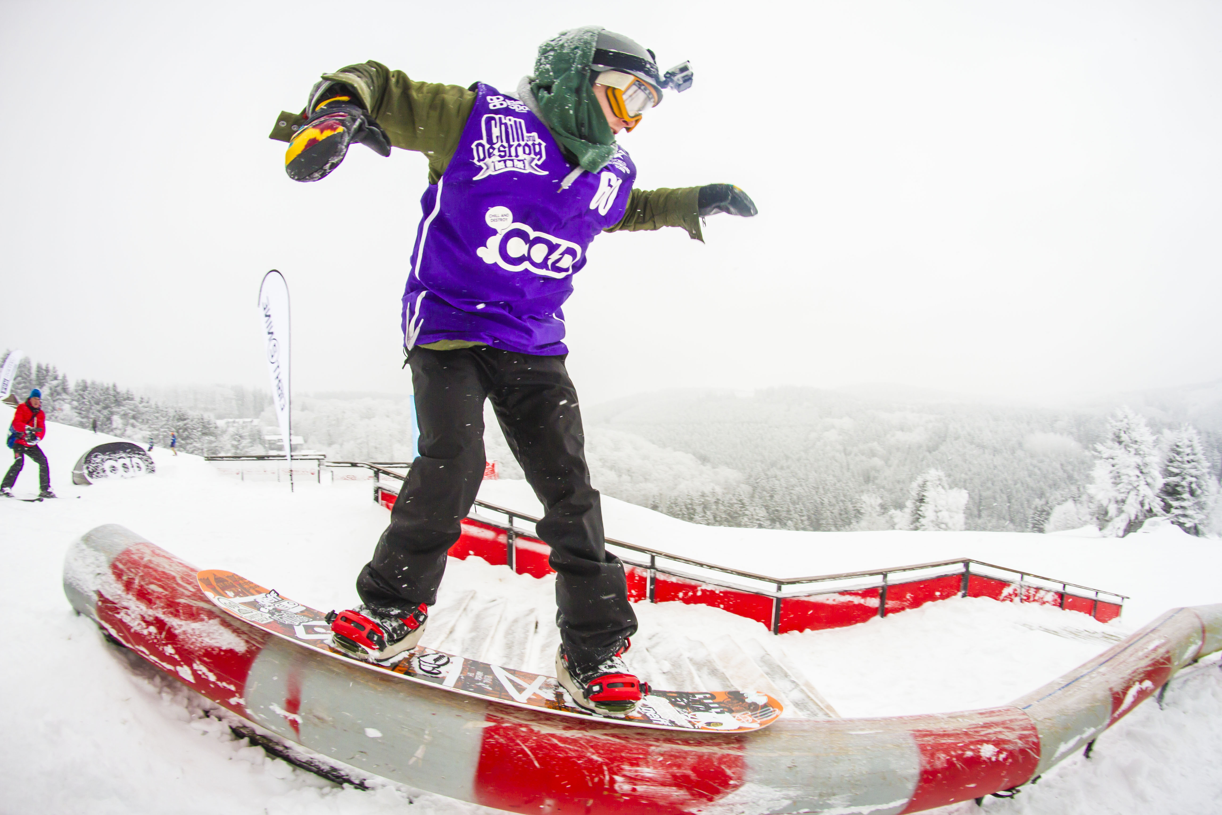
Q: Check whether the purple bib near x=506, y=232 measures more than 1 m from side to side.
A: no
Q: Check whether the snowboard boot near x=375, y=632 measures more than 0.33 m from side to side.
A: no
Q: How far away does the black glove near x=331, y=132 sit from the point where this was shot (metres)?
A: 1.39
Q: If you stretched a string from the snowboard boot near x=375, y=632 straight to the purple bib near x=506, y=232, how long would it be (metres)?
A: 1.20
